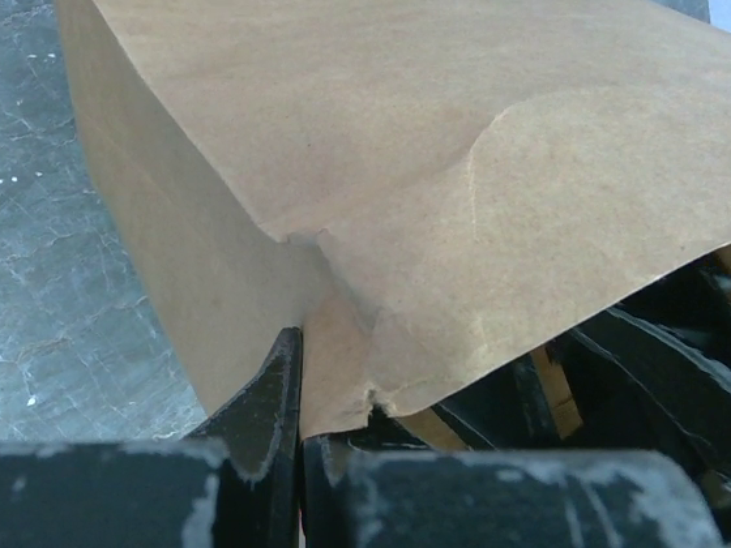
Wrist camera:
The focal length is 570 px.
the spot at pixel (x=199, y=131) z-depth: 13.6 centimeters
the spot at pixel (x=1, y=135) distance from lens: 30.6 centimeters
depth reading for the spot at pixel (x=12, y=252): 31.1 centimeters
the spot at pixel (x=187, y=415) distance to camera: 36.8 centimeters
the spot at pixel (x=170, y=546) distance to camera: 2.9 centimeters
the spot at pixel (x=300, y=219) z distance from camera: 11.1 centimeters
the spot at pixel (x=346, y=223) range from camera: 10.7 centimeters
